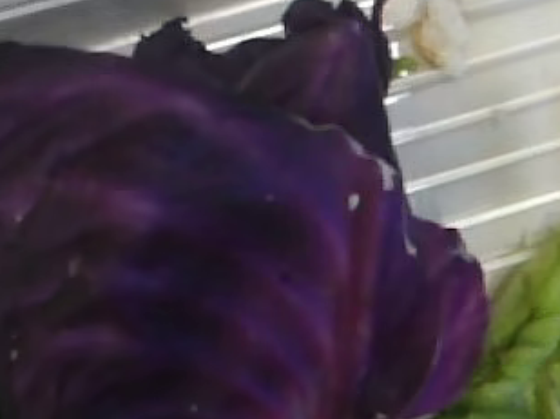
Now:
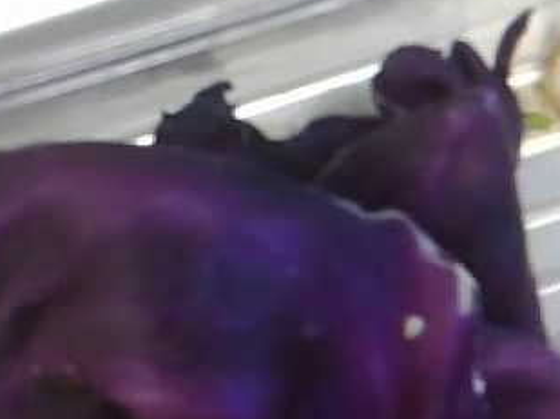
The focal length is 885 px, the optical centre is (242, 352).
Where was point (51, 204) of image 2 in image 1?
[64, 77]
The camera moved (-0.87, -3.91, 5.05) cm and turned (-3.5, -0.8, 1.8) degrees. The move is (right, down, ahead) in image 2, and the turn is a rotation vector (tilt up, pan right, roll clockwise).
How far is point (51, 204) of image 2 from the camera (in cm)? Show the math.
Match in image 1: (64, 77)
Lens distortion: small
With the camera's turn undone = (64, 77) rotated by (3.5, 0.8, -1.8) degrees = (64, 23)
Parallax in y = 23 - 204 = -181 px
Pixels from centre = 23 - 352 = -329 px
Depth = (focal length × move down - pixels from centre × move ahead) / parallax = (885 × (-3.91) - (-329) × 5.05) / (-181) = (-3460.35 - (-1661.45)) / (-181) = -1798.9 / (-181) = 9.9 cm
